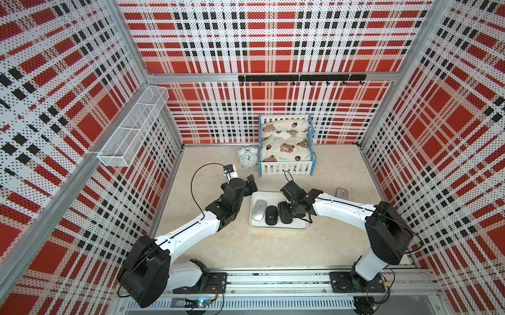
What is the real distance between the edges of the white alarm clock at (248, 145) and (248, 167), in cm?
13.0
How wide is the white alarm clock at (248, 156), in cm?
11.0
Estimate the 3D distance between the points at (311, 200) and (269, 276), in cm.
39.8
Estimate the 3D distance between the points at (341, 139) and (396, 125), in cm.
32.4
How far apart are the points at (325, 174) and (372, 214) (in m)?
0.643
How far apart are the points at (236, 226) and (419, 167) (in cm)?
84.3
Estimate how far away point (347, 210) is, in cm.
53.0
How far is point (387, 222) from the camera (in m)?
0.513
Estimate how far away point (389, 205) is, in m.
0.485
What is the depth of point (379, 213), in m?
0.502
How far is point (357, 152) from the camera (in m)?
1.210
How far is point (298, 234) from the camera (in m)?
0.876
